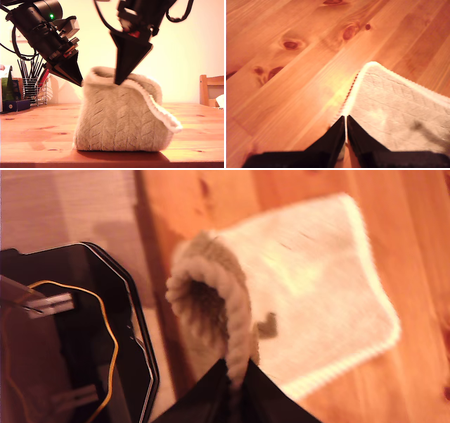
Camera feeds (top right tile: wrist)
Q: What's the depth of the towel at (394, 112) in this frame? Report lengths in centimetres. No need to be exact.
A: roughly 26 centimetres
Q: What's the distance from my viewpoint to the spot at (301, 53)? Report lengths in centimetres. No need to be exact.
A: roughly 28 centimetres
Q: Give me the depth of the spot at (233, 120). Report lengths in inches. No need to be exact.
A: roughly 9 inches
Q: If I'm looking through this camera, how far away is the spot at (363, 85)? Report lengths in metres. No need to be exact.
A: roughly 0.27 metres
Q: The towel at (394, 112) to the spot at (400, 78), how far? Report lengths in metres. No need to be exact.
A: roughly 0.07 metres
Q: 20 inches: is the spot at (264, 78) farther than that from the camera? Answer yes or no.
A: no
